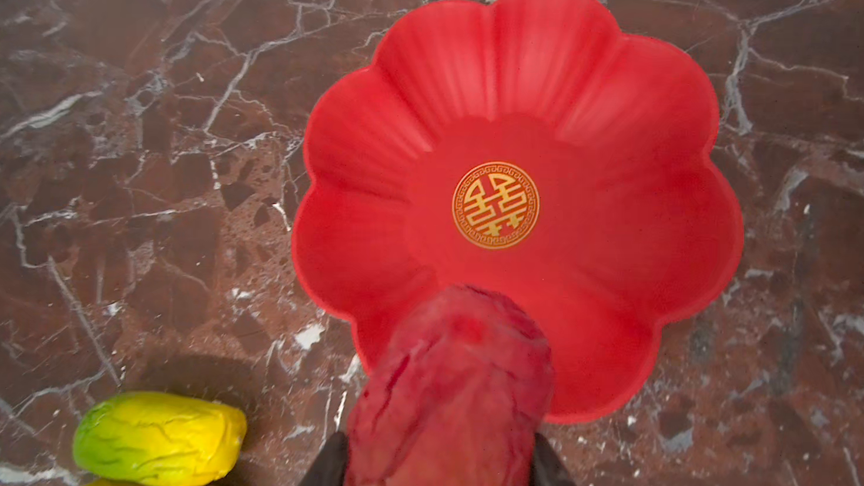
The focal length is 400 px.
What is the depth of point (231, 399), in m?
0.279
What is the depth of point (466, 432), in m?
0.077
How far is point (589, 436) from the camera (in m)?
0.229
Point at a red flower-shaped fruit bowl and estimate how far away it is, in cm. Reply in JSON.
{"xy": [510, 165], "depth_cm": 28.3}
